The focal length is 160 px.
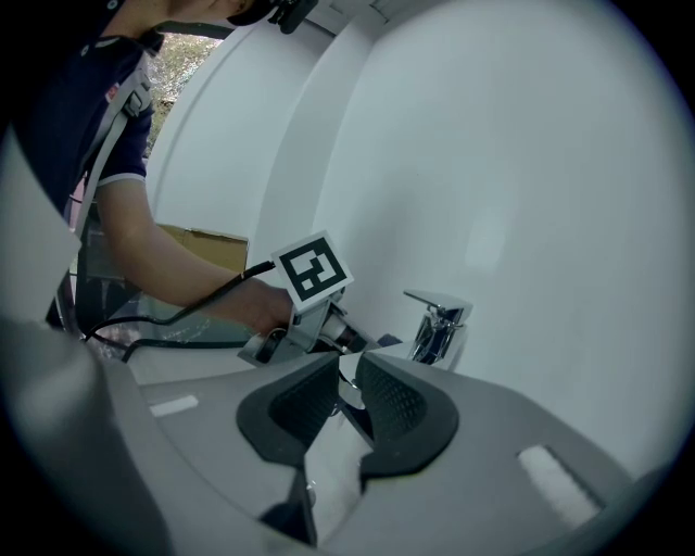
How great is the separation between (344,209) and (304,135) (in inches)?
13.90

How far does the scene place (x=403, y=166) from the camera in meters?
0.305

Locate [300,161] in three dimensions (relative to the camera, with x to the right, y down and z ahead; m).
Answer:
(-0.173, -0.406, 0.502)

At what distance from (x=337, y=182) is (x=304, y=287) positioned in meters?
0.469

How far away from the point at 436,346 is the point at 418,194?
0.852ft

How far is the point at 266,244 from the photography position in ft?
1.695

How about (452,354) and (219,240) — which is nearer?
(452,354)

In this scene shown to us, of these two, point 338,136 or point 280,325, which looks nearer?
point 280,325

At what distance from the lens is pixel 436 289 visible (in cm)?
23.7

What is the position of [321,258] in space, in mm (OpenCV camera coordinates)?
(-27, -17, 164)

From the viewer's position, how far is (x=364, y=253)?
0.373m

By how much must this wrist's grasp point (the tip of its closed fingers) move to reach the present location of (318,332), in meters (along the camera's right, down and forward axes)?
(-0.022, 0.003, 0.047)

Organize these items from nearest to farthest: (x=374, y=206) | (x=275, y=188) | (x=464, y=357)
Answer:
(x=464, y=357), (x=374, y=206), (x=275, y=188)

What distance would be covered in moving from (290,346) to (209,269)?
0.407ft

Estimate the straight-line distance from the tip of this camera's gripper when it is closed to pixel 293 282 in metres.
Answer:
0.080

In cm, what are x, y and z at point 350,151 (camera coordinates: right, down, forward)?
(0.4, -40.7, 46.4)

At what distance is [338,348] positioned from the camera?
16.9 centimetres

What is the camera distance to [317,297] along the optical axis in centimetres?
15.4

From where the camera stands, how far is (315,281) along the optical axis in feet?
0.518

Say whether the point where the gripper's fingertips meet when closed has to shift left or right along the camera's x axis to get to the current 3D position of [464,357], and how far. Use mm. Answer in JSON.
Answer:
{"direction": "right", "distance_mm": 168}

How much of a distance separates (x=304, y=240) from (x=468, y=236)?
223mm

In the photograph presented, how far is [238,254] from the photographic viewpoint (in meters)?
0.673

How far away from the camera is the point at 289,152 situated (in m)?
0.472

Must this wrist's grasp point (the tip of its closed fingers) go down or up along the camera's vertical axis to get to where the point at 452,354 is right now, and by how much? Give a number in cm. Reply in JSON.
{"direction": "down", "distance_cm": 3.8}

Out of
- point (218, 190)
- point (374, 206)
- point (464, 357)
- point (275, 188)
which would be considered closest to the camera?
point (464, 357)

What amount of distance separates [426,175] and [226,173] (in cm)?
83.7

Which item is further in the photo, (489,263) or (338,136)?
(338,136)
